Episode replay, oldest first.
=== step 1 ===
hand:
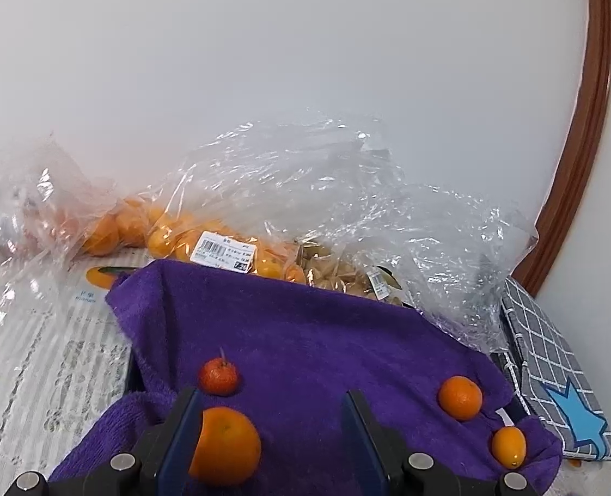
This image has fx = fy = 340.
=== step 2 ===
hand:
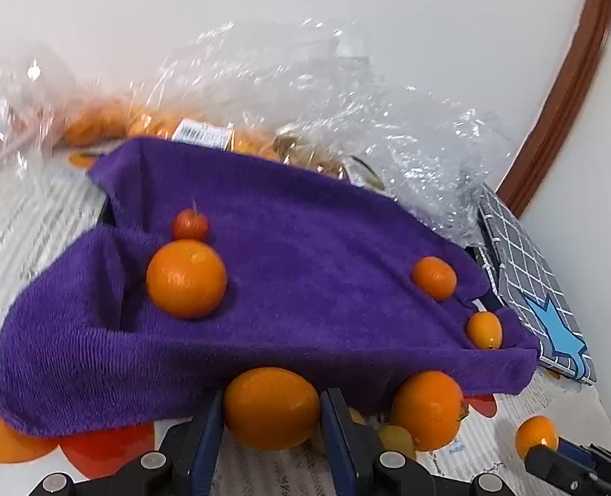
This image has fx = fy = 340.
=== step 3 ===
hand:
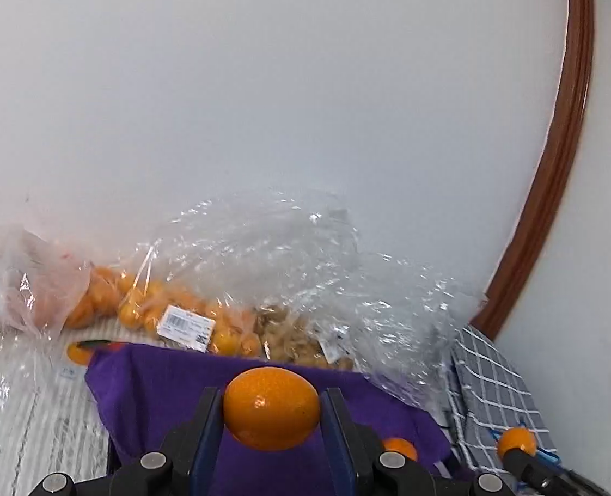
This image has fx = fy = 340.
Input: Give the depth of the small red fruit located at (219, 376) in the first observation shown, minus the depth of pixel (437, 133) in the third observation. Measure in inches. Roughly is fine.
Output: -13 inches.
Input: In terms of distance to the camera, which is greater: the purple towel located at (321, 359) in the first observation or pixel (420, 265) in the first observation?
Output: Pixel (420, 265) in the first observation.
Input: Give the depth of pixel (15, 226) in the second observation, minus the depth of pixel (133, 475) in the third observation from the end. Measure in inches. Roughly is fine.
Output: 4 inches.
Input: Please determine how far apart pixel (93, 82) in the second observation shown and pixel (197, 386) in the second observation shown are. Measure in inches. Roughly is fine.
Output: Roughly 16 inches.
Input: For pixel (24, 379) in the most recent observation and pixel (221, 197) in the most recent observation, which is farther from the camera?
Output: Pixel (221, 197) in the most recent observation.
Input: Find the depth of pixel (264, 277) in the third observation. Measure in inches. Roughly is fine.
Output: Roughly 16 inches.
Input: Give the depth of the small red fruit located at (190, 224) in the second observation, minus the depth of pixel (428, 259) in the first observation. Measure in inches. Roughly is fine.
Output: -7 inches.
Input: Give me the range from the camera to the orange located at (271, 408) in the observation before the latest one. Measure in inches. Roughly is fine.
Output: Roughly 4 inches.
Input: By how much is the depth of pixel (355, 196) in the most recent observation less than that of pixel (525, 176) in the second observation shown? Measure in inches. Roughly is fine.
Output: 5 inches.
